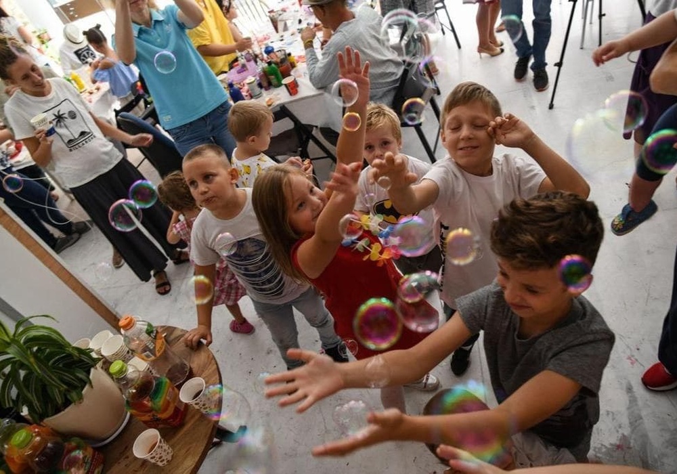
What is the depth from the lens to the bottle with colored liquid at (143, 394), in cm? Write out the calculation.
Edges: (120, 360), (155, 428)
Physical span across the view ≈ 23.5 cm
Apparent span = √((155 − 120)² + (428 − 360)²) = 76 px
Focal length ≈ 390 px
Depth = focal length × physical span / apparent span = 390 × 23.5 / 76 = 120.6 cm
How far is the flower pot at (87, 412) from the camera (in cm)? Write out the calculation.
Edges: (104, 370), (49, 428)
Physical span across the view ≈ 24.3 cm
Apparent span = √((104 − 49)² + (428 − 370)²) = 80 px
Depth = focal length × physical span / apparent span = 390 × 24.3 / 80 = 118.5 cm
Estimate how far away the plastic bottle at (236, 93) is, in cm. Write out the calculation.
Edges: (229, 81), (239, 101)
Physical span across the view ≈ 18.6 cm
Apparent span = √((239 − 229)² + (101 − 81)²) = 22 px
Depth = focal length × physical span / apparent span = 390 × 18.6 / 22 = 329.7 cm
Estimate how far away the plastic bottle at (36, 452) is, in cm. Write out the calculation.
Edges: (2, 447), (64, 447)
Physical span across the view ≈ 17.2 cm
Apparent span = 64 − 2 = 62 px
Depth = focal length × physical span / apparent span = 390 × 17.2 / 62 = 108.2 cm
